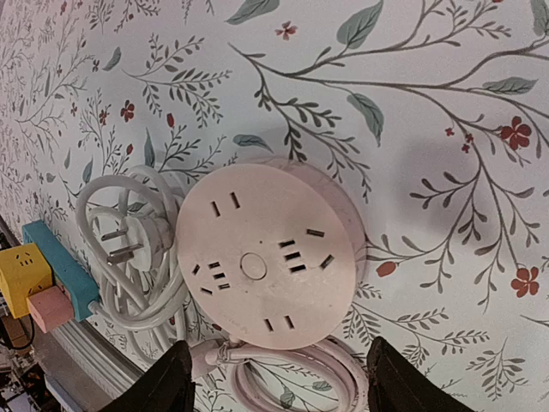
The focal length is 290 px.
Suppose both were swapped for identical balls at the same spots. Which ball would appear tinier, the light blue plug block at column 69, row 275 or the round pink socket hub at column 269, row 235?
the light blue plug block

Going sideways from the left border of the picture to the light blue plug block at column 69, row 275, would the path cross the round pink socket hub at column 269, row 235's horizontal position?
no

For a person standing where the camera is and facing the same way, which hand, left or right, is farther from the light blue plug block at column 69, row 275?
right

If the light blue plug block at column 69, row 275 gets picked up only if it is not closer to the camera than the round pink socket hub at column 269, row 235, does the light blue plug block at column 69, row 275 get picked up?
yes

